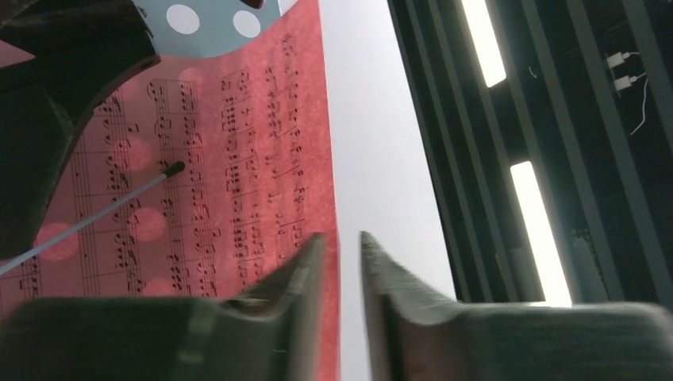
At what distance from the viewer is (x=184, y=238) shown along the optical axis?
21.5 cm

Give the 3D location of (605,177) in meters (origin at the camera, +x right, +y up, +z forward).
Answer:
(0.971, 0.066, 1.262)

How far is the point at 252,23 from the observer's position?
235 millimetres

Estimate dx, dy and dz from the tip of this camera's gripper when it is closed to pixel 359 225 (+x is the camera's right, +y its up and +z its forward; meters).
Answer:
(0.036, -0.037, 0.586)

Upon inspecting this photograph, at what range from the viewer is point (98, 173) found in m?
0.195

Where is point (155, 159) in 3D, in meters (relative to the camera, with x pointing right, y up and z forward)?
(-0.115, 0.022, 0.210)

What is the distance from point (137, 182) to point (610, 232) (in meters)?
1.518

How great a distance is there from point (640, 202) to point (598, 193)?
0.138 metres

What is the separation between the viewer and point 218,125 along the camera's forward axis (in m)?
0.220

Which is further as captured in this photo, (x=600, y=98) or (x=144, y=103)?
(x=600, y=98)

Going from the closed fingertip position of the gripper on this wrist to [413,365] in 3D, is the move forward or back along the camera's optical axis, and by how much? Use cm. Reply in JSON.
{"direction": "back", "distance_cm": 10.0}

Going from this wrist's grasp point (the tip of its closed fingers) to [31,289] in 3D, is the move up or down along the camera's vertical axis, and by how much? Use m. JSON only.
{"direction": "down", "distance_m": 0.023}

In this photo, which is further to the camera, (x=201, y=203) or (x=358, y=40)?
(x=358, y=40)

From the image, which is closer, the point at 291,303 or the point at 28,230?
the point at 291,303

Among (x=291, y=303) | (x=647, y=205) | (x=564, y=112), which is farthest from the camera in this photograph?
(x=564, y=112)

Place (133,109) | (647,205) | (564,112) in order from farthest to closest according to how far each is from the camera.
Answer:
(564,112) → (647,205) → (133,109)

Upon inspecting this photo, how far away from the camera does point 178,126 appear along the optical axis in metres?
0.217

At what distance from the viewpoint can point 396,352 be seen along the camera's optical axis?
0.050 m

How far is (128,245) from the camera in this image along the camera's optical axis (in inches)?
7.87

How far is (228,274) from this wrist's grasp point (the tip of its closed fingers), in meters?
0.103

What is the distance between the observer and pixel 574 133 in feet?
4.204

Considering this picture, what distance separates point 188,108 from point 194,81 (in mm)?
18

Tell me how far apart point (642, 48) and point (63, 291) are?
1526mm

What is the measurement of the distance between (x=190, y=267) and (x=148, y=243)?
29 millimetres

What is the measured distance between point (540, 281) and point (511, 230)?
247mm

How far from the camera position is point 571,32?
1.311 metres

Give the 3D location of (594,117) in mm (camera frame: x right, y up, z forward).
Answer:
(932, 290, 1264)
